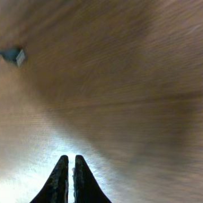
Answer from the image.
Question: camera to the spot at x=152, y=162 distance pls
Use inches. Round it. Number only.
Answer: 5

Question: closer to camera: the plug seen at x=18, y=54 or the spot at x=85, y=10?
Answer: spot at x=85, y=10

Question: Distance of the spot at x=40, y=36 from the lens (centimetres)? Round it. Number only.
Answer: 16

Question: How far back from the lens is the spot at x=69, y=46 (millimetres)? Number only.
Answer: 138

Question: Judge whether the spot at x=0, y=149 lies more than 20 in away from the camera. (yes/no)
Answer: no

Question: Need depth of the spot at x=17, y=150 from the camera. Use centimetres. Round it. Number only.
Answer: 26

